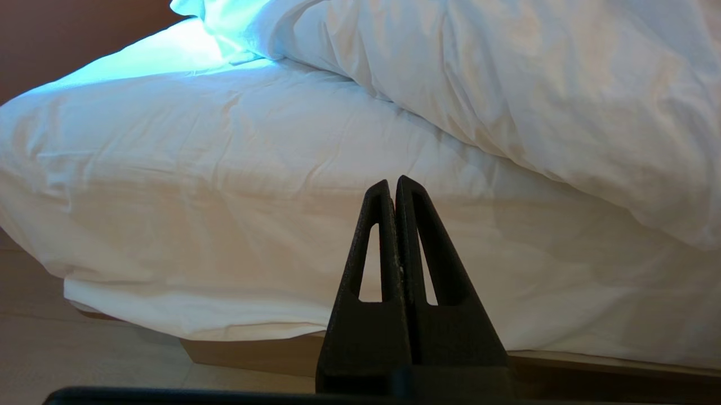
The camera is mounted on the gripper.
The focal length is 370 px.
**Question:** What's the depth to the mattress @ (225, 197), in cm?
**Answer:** 40.8 centimetres

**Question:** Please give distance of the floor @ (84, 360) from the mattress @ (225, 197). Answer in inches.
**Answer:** 27.6 inches

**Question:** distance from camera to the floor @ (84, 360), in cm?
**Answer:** 80.4 centimetres

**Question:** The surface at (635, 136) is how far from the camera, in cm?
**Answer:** 25.0 centimetres

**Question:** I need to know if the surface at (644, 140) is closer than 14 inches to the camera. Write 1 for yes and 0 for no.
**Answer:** 1

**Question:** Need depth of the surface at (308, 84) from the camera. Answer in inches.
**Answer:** 19.3 inches

